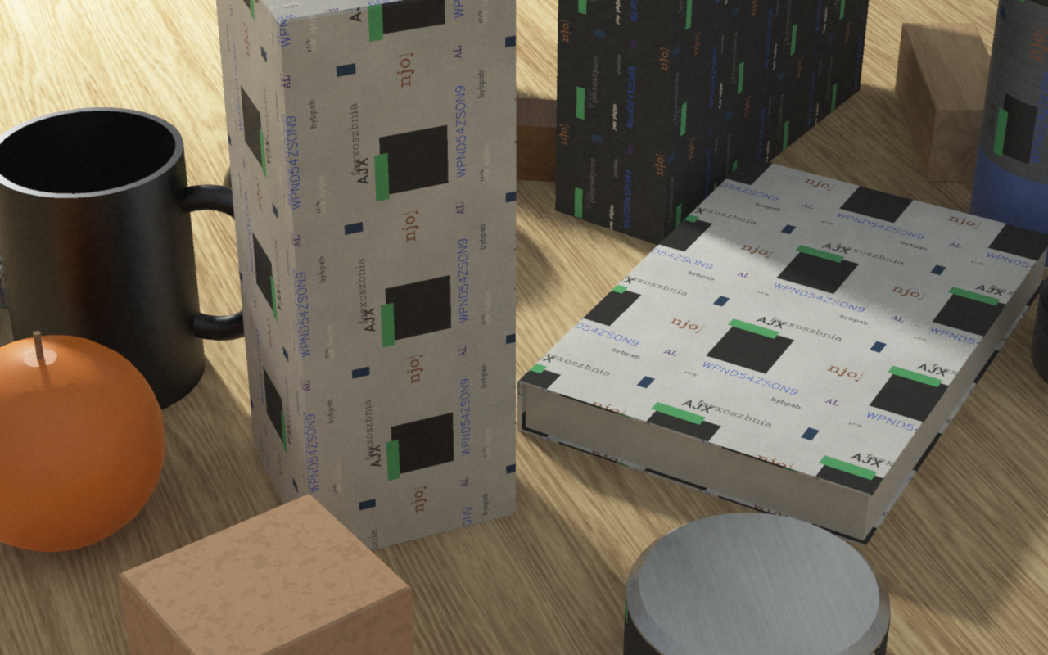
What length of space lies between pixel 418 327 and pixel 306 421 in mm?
49

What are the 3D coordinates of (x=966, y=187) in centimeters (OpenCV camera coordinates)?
(20.8, -6.6, 94.7)

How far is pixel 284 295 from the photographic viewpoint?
668mm

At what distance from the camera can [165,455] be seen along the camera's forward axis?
2.514 feet

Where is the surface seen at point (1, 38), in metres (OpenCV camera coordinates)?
(-0.281, -0.155, 1.084)

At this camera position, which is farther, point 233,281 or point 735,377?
point 233,281

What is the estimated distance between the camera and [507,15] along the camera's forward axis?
0.628 metres

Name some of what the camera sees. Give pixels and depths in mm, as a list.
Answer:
- book (790, 346): 788 mm

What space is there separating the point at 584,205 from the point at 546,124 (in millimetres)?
48

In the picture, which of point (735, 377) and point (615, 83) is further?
point (615, 83)

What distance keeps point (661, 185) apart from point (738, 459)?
0.186 meters

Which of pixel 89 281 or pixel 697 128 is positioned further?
pixel 697 128

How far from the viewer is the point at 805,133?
3.257 ft

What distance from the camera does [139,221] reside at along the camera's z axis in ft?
2.447

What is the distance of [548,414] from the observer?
2.532ft

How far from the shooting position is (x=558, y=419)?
2.527ft

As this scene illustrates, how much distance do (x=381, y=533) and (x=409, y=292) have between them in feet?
0.321

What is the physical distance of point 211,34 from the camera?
1.089 metres
